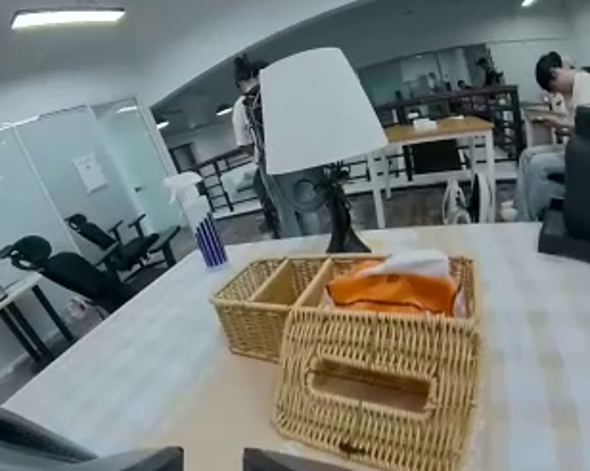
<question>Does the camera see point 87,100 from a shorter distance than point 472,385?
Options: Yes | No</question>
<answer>No</answer>
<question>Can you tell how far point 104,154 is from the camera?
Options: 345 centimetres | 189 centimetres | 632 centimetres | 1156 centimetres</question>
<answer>345 centimetres</answer>
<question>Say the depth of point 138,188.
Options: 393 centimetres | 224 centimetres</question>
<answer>393 centimetres</answer>
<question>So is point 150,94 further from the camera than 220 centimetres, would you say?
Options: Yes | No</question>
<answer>Yes</answer>
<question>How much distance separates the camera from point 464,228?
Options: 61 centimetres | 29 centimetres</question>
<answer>61 centimetres</answer>
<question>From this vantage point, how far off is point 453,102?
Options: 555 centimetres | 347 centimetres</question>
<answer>347 centimetres</answer>
